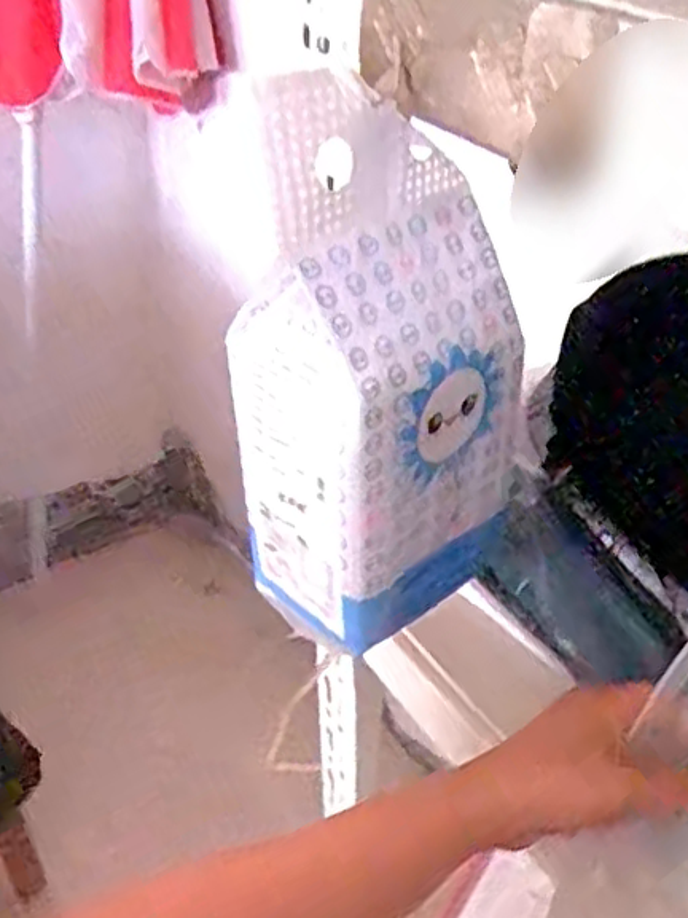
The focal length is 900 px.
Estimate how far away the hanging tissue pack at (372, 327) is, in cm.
40.9
